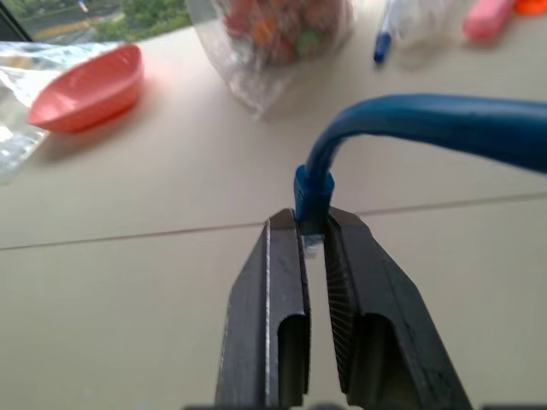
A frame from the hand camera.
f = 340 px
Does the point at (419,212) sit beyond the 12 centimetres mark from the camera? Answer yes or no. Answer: yes
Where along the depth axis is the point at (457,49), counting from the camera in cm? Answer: 29.9
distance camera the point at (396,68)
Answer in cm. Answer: 30.8
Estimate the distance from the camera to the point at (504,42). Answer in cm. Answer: 28.8
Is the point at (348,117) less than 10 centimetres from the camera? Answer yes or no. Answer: yes
